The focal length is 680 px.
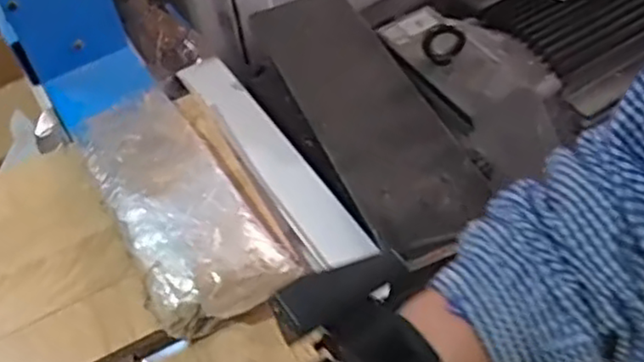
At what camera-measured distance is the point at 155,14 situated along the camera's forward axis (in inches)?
27.86

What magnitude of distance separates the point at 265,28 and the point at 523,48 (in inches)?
9.93

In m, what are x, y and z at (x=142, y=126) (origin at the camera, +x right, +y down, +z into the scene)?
(-0.140, -0.043, 0.528)

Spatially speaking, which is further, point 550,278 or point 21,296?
point 21,296

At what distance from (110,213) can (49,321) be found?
0.086 metres

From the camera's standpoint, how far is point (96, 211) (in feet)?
1.639

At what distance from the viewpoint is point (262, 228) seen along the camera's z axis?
468 mm

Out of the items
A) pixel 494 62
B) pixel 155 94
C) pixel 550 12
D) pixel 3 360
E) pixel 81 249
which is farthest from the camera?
pixel 550 12

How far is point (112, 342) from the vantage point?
43.9cm

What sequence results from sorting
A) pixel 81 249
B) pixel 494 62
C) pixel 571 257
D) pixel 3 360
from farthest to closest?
pixel 494 62, pixel 81 249, pixel 3 360, pixel 571 257

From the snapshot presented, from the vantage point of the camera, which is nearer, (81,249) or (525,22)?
(81,249)

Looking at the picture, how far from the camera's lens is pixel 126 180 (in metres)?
0.499

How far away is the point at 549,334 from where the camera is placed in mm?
315

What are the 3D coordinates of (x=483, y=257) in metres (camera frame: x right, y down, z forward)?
(0.079, 0.037, 0.332)

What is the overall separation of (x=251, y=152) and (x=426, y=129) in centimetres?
14.5

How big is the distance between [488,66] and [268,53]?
200 millimetres

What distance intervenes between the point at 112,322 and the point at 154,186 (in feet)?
0.328

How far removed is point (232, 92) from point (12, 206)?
20.5 centimetres

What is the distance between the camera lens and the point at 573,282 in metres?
0.305

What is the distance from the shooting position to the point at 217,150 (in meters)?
0.526

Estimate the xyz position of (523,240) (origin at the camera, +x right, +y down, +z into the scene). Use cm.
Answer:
(9.5, 2.8, 31.8)

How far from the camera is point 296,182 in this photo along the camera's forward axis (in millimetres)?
540
